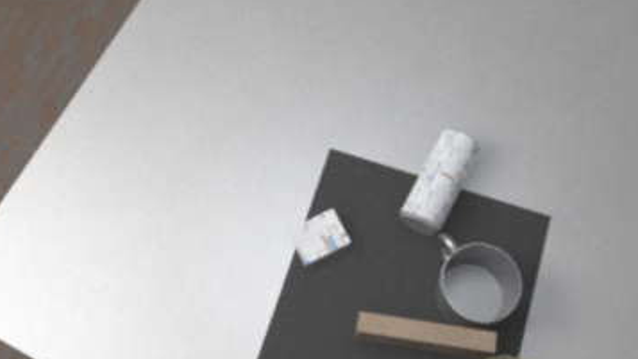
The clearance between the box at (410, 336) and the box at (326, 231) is 8.8 cm.
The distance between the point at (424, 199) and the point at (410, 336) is 17.0 cm.
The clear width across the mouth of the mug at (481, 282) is 9.0 cm.
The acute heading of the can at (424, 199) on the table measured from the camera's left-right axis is 62°.
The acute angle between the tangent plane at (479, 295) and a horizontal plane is 0°.
